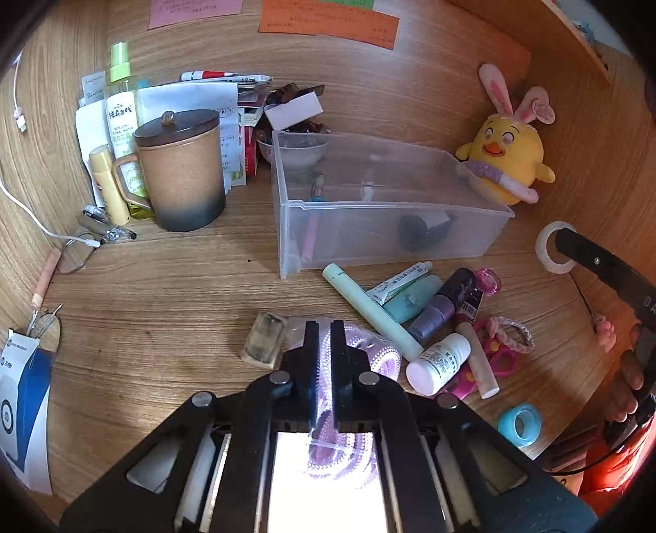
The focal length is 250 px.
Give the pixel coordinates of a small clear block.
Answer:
(265, 342)

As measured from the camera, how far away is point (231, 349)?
0.548 ft

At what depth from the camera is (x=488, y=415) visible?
0.147m

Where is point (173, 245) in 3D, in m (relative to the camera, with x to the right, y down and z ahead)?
(-0.160, -0.021, 0.226)

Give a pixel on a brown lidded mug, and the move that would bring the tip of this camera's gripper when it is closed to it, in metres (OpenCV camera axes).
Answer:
(181,168), offset (-0.130, -0.121, 0.054)

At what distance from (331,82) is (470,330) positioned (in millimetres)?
384

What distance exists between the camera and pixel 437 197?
360 millimetres

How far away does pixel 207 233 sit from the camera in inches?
9.58

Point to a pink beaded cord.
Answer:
(369, 349)

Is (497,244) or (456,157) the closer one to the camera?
(497,244)

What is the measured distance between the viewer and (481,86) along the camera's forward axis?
327 millimetres

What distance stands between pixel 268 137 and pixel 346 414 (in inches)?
12.83

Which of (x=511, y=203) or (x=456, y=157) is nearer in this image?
(x=511, y=203)

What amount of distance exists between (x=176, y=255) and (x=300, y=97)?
0.245 m

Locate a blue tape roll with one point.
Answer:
(521, 424)

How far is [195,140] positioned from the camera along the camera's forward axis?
175 millimetres

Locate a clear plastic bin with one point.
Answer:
[394,230]

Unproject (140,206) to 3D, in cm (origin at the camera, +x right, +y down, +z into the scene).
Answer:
(-20.9, -6.6, 21.8)

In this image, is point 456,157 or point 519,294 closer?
point 519,294

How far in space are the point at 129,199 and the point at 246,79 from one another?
18.7cm

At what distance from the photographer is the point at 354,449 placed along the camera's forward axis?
0.107 m

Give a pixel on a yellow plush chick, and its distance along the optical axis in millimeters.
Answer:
(509, 160), 314 millimeters

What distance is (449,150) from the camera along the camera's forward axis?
43.9 cm
